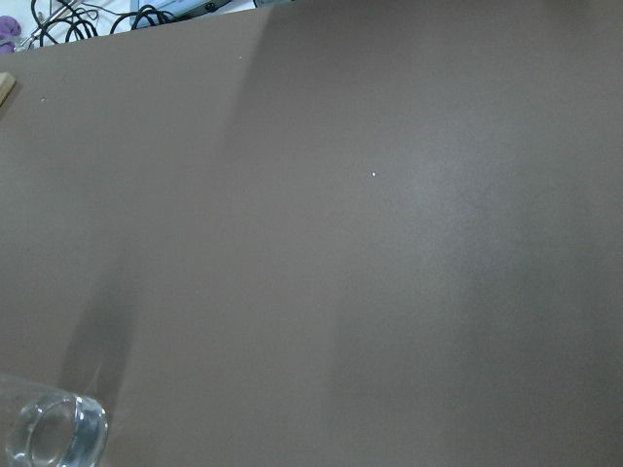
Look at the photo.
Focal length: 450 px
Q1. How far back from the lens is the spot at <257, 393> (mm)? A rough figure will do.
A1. 312

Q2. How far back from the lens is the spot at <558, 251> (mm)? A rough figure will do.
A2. 300

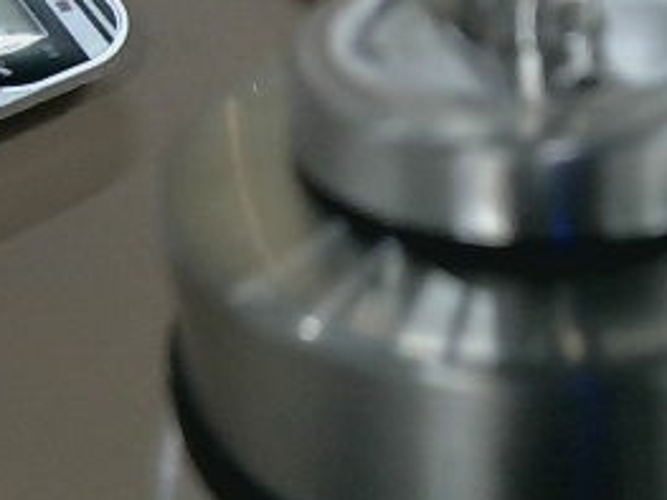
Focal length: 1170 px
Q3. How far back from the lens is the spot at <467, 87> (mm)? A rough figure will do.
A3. 207

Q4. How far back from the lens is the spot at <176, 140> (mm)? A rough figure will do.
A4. 333

